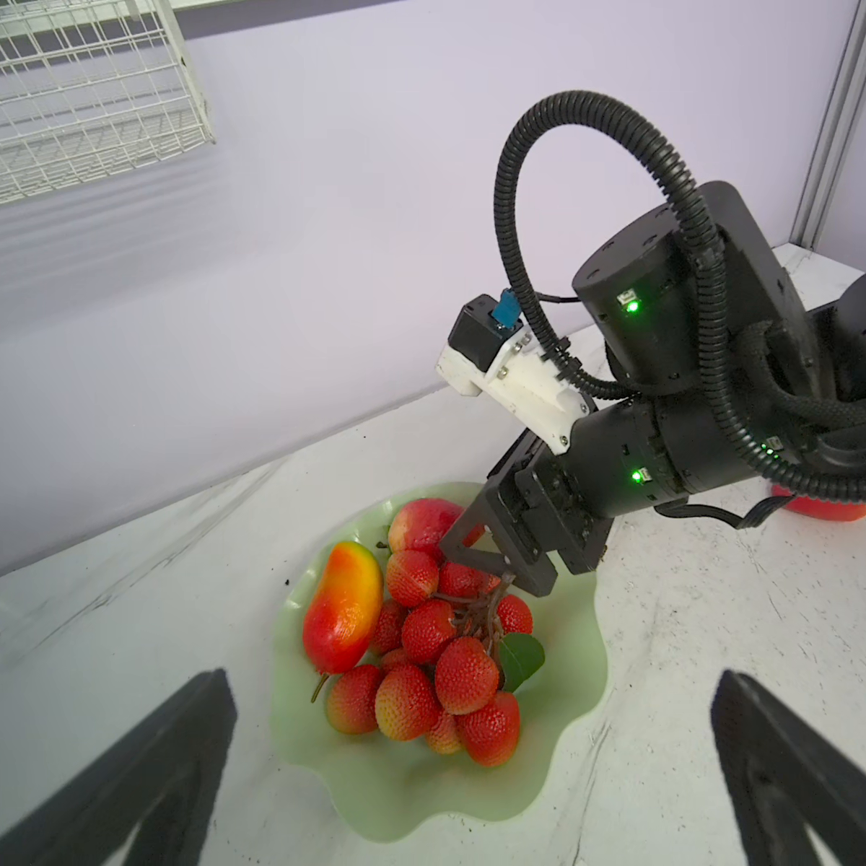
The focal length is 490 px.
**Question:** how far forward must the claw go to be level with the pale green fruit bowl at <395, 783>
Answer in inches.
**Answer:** That'd be 4.2 inches.

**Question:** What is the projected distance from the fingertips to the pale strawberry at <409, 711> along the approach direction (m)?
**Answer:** Close to 0.128 metres.

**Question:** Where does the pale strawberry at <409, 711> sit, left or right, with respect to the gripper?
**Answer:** That's left.

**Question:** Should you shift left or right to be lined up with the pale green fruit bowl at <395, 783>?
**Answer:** That's left.

